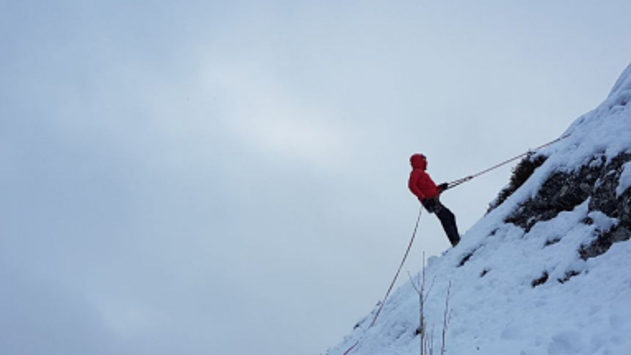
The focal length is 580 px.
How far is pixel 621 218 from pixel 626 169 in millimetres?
1203

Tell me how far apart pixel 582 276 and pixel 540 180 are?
4550 mm

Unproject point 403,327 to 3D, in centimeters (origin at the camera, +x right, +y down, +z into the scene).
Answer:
(182, 306, 1179)

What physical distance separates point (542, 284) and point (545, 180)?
389 centimetres

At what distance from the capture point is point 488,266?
1172 cm

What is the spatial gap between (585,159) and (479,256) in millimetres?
2932

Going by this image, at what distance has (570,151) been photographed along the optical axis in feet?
42.3

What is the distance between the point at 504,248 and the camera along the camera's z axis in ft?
39.4

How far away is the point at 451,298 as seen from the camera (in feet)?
37.5

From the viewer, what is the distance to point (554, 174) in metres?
12.5

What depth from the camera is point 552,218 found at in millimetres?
11469

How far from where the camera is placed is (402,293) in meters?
15.4

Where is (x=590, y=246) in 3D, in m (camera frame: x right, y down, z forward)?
(4.38, 1.11, 9.26)

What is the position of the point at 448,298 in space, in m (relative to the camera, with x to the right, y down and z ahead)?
(2.55, 2.30, 11.08)

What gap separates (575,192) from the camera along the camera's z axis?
11.3 m

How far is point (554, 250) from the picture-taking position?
33.4 ft
